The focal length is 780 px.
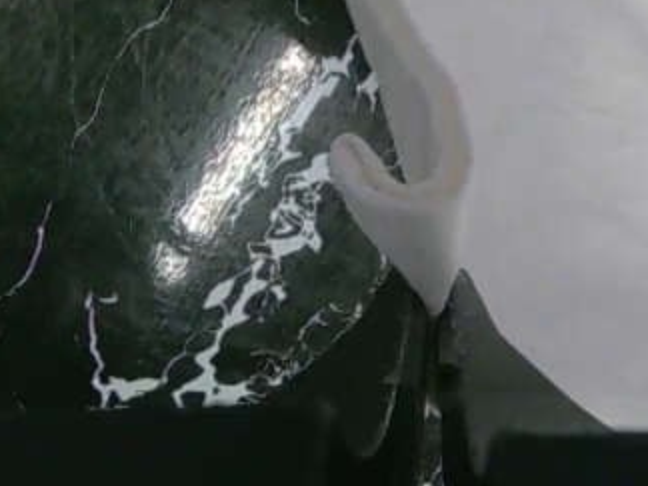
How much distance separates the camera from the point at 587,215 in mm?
323

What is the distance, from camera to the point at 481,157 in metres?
0.30

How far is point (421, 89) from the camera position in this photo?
0.917ft

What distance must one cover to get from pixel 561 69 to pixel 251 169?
0.12m

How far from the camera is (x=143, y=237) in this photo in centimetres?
29.9

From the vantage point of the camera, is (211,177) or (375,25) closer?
(375,25)

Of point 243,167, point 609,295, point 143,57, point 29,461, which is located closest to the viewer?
point 29,461

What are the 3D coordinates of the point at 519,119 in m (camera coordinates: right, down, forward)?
(0.076, -0.048, 0.296)

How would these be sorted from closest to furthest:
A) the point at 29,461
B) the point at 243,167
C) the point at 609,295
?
the point at 29,461 < the point at 243,167 < the point at 609,295

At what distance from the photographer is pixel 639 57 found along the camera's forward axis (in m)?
0.29

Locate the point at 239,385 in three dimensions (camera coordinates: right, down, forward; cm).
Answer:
(-3.4, 5.9, 34.1)

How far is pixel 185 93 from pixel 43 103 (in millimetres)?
45

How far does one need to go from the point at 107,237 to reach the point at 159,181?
1.13 inches

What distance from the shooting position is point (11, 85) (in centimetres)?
26.4

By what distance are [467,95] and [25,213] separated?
0.531 feet

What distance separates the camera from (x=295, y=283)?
0.32m

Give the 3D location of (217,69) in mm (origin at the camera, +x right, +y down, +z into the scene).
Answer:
(-36, -60, 272)

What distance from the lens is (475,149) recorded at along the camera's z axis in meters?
0.30

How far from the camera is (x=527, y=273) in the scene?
0.33m

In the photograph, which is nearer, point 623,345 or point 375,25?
point 375,25

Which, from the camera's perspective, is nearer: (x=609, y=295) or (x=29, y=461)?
(x=29, y=461)

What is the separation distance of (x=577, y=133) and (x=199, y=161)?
14.7 cm

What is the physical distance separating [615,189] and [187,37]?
18.3cm
